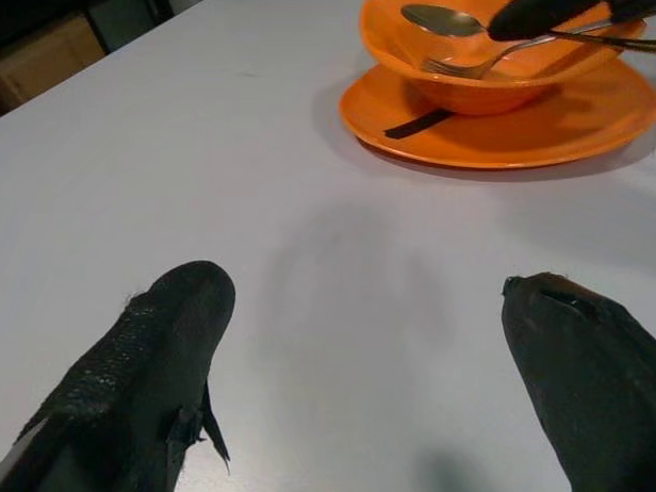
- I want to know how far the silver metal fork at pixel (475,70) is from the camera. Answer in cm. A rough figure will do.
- 35 cm
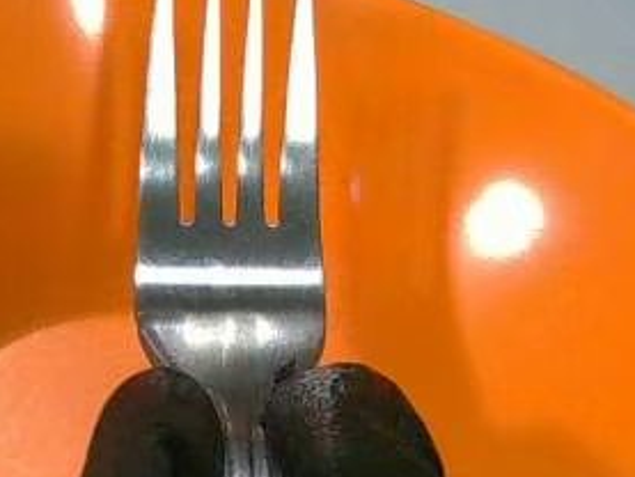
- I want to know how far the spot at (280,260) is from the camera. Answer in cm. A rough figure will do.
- 12 cm
